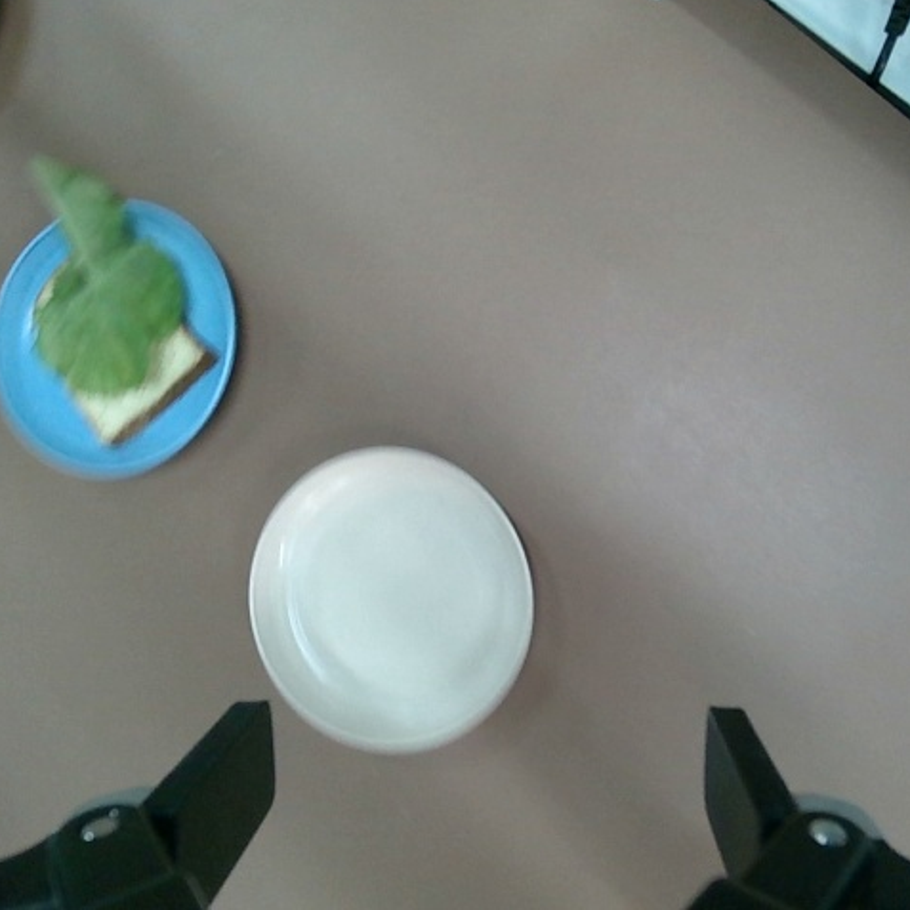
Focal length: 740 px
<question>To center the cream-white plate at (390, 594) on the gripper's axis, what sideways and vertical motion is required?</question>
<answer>Go 9.2 cm to the left and 7.6 cm down.</answer>
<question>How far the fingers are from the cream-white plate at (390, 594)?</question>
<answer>Close to 36.0 cm.</answer>
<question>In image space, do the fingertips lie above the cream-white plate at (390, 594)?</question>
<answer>No.</answer>
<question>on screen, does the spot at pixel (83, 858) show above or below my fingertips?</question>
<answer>In the photo, the spot at pixel (83, 858) is below the fingertips.</answer>
